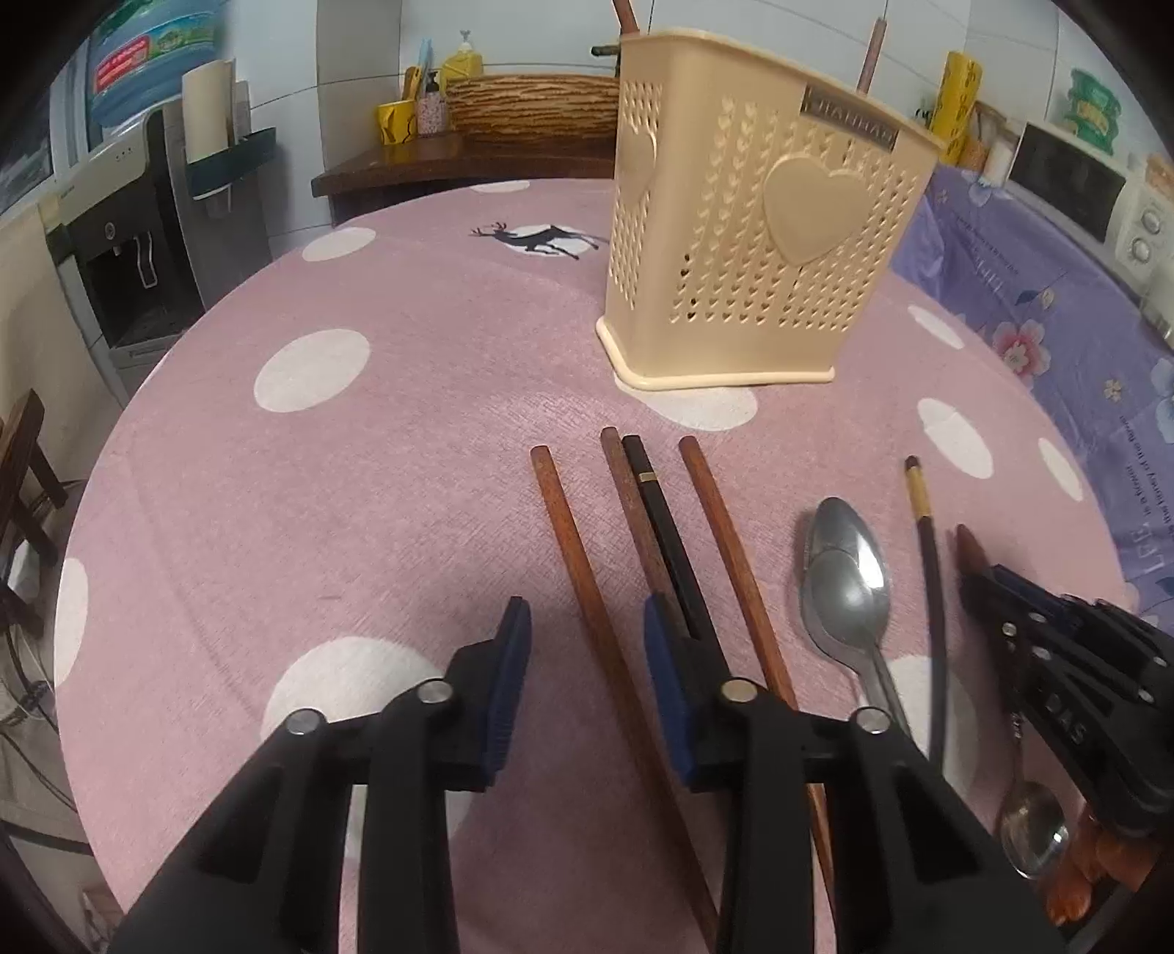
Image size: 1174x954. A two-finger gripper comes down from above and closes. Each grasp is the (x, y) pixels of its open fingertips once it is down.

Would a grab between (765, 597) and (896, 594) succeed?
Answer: Yes

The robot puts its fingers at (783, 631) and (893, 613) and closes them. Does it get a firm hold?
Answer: Yes

